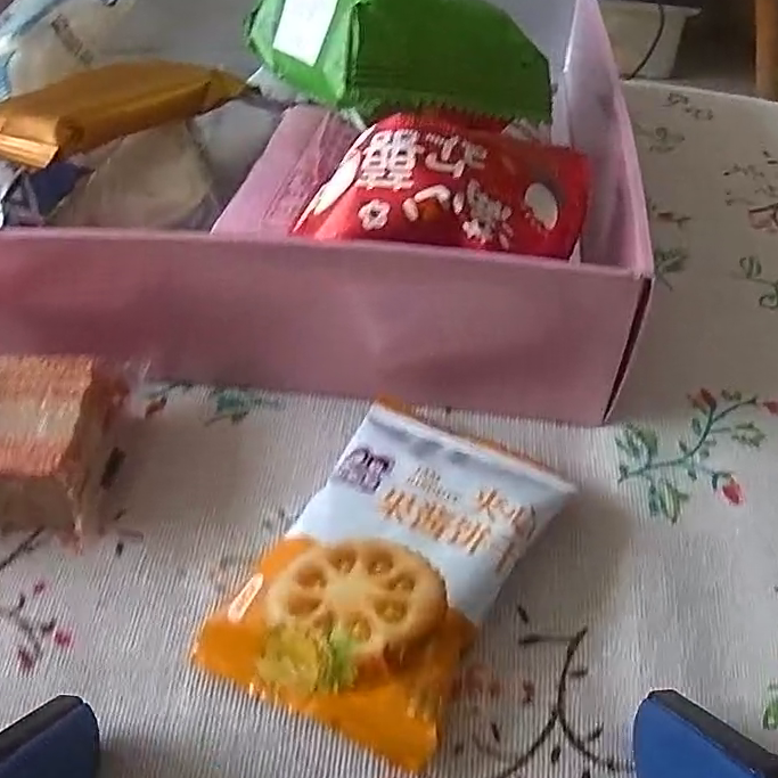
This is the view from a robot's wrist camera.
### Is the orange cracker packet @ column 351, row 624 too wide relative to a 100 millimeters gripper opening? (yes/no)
No

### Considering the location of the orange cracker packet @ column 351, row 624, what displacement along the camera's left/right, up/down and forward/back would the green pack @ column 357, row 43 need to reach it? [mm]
0 millimeters left, 130 millimeters down, 30 millimeters back

